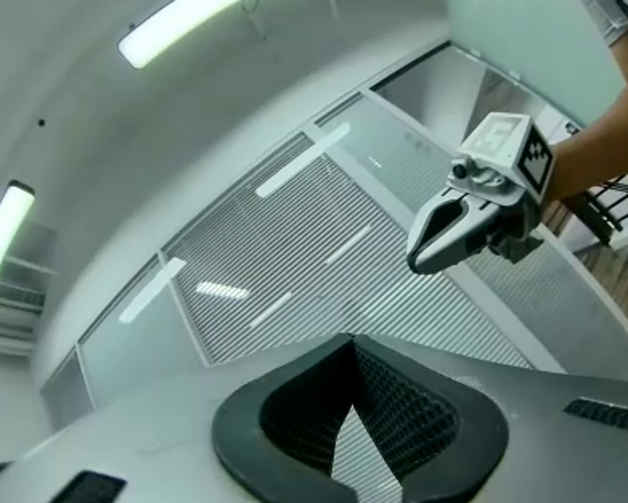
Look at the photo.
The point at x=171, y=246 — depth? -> About 151.3 centimetres
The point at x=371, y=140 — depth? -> About 127.9 centimetres
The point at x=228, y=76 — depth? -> About 166.5 centimetres
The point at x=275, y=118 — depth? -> About 153.2 centimetres
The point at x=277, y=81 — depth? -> About 159.7 centimetres
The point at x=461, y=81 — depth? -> About 134.1 centimetres
